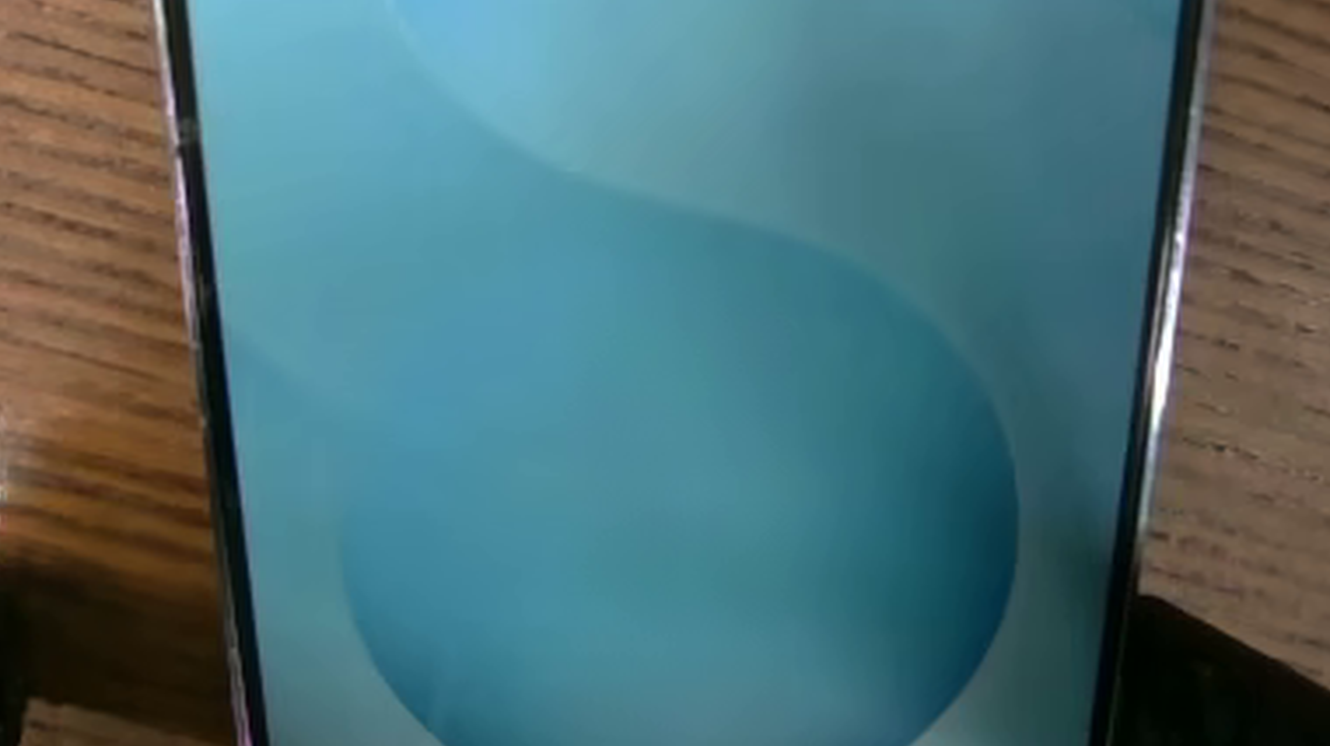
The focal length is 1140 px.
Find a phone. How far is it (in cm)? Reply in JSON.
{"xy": [670, 243], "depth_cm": 8.2}
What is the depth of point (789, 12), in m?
0.08
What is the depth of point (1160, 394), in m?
0.09
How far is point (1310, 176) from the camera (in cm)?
8.6
